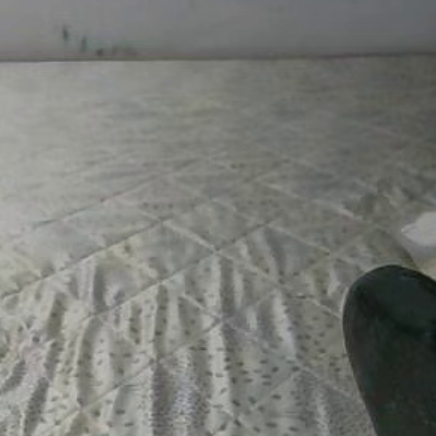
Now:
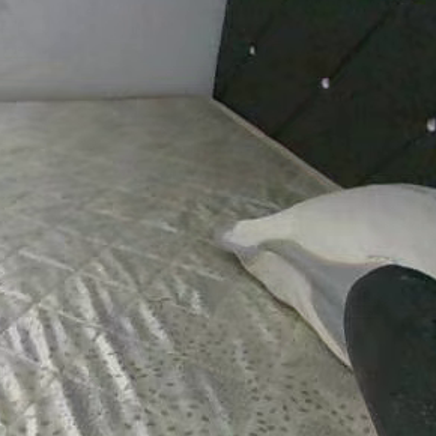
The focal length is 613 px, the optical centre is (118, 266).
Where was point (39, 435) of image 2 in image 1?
[110, 423]
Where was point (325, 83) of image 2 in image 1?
out of view
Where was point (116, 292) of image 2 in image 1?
[253, 279]
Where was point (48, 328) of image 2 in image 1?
[163, 310]
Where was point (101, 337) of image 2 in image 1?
[216, 328]
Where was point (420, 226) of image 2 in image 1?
out of view
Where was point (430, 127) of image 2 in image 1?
out of view
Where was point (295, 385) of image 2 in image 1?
out of view
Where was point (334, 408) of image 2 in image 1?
out of view
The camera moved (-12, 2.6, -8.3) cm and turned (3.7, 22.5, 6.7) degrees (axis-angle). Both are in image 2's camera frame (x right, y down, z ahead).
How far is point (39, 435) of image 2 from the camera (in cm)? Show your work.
Match in image 1: (110, 423)
Lens distortion: small
Without the rotation = (110, 423) rotated by (-3.7, -22.5, -6.7) degrees = (-124, 496)
Parallax in x = -124 − 39 = -163 px
Pixels from centre = -124 − 118 = -242 px
Depth = (focal length × move right − pixels from centre × move ahead) / parallax = (613 × (-12) − (-242) × (-8.3)) / (-163) = (-7356 − 2008.6) / (-163) = -9364.6 / (-163) = 57.5 cm
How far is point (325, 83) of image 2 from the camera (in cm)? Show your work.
Match in image 1: out of view, so can't triangulate
Estimated depth ≈ 114.9 cm
